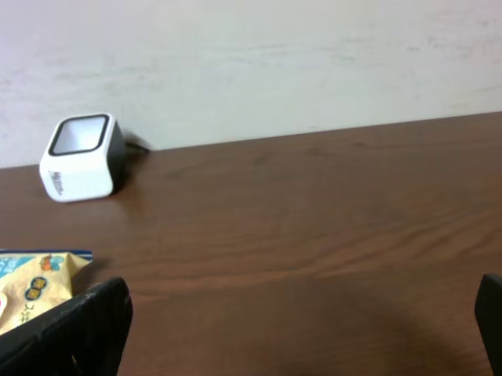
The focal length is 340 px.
Q: Please report the left/right offset of the snack packet from the gripper.
A: 23.3 cm right B: 23.3 cm left
A: B
Q: I want to know how far the snack packet is from the camera.
A: 55.5 cm B: 28.0 cm
A: B
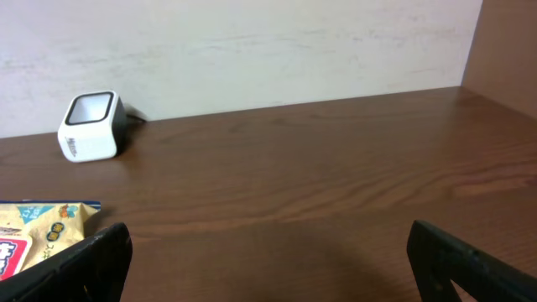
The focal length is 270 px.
Q: Please report the left/right offset of the snack packet from the gripper.
A: 23.5 cm right B: 23.5 cm left
A: B
Q: I want to know how far the snack packet is from the camera.
A: 28.2 cm B: 18.4 cm
A: A
